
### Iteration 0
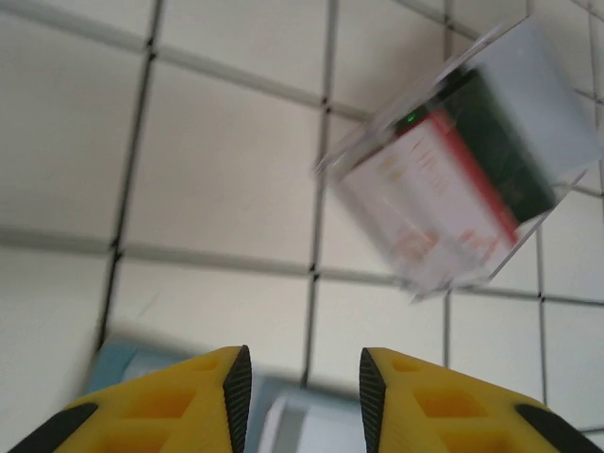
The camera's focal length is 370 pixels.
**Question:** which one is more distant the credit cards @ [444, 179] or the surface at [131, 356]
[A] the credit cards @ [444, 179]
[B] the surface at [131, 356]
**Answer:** A

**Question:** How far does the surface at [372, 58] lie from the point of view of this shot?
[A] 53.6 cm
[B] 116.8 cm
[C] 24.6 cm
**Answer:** C

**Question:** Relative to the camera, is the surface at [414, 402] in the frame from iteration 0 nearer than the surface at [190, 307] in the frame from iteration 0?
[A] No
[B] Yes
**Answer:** B


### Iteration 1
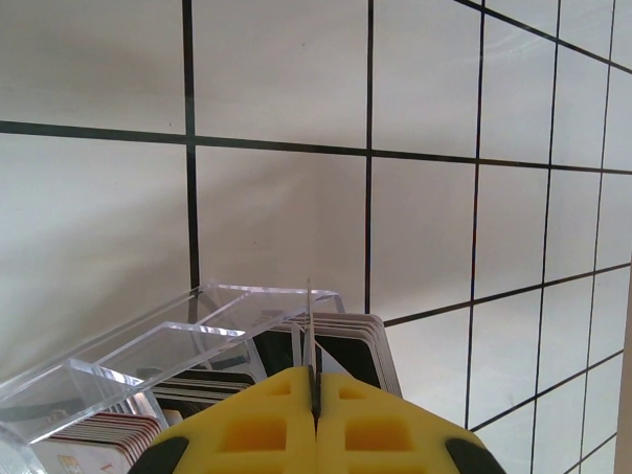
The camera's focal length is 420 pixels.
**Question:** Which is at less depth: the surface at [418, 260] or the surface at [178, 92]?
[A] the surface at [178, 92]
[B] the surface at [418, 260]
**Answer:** A

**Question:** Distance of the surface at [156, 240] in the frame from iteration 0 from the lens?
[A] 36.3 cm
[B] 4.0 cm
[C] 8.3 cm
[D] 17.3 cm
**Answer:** D


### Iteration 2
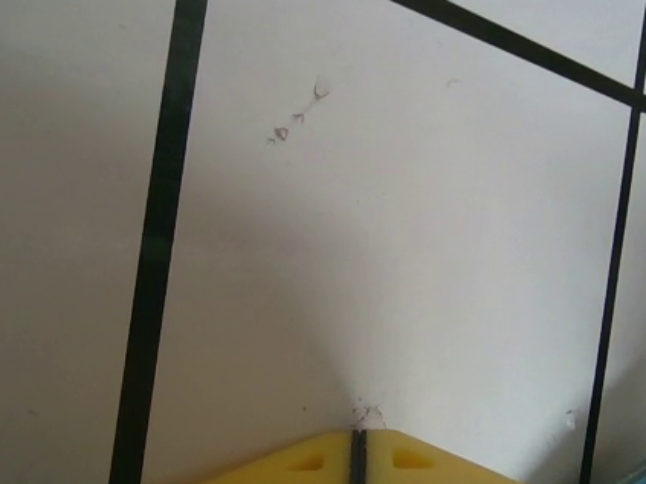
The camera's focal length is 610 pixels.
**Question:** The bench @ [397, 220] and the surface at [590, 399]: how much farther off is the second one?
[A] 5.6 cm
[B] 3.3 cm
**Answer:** B

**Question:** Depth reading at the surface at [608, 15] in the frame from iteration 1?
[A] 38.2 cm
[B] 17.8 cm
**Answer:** A

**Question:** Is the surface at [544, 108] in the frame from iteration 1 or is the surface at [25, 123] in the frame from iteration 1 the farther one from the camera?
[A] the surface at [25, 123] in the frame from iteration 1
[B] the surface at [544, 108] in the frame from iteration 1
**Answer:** B

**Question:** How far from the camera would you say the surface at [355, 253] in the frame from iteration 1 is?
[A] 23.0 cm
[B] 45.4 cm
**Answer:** A

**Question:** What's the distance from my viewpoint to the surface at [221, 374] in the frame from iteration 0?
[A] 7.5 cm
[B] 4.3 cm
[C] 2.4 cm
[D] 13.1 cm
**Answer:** A

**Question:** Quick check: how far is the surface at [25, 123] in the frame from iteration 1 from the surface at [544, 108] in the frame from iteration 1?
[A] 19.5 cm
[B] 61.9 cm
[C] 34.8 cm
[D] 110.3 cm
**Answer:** C

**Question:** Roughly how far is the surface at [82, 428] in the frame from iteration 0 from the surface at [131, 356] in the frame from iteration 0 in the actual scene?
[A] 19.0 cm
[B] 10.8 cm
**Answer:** B

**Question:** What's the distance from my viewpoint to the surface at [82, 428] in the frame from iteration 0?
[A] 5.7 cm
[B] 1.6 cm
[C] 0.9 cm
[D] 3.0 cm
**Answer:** A

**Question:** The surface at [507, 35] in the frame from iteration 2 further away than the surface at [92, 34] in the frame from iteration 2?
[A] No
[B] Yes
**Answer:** B

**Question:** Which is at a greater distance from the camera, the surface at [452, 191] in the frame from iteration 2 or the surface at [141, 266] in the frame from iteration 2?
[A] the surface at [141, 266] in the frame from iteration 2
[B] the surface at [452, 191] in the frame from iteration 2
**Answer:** B

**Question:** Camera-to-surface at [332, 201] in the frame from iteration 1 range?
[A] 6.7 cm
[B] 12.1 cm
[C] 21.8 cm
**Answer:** C

